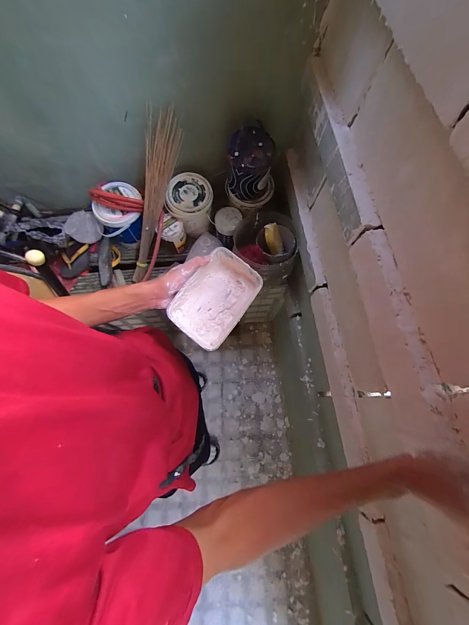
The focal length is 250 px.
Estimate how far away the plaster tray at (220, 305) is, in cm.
46.3
